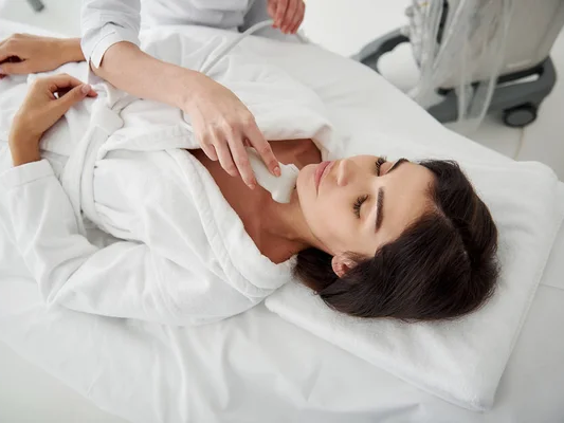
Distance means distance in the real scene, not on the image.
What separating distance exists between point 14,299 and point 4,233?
16 centimetres

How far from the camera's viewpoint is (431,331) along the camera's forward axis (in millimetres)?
724

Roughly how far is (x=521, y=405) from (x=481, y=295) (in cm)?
17

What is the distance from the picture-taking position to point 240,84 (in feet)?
3.17

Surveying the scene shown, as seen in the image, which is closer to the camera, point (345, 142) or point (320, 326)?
point (320, 326)

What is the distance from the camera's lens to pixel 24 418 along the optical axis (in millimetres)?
798

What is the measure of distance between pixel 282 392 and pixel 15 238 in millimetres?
618

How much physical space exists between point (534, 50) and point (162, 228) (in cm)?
119

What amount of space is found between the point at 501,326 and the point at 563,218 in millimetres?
285

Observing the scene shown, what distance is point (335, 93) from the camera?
1108 mm

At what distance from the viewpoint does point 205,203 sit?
80 cm

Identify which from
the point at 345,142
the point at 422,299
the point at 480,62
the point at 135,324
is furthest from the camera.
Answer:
the point at 480,62

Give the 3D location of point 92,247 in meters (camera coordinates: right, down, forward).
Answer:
(-0.38, 0.07, 0.86)

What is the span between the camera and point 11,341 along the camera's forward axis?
80cm

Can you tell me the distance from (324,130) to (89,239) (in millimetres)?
555

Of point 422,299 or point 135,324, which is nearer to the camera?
point 422,299

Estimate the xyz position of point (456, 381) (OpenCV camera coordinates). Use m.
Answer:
(0.26, 0.25, 0.66)

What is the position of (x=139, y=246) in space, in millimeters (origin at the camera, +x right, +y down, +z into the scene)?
(-276, 69, 838)

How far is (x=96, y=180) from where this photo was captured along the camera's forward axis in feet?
2.87

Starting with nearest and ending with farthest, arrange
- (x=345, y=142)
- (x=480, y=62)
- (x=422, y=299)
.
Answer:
1. (x=422, y=299)
2. (x=345, y=142)
3. (x=480, y=62)

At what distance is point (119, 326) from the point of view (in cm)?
81

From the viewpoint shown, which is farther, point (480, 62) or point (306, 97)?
point (480, 62)

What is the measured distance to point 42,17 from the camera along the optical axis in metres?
1.64
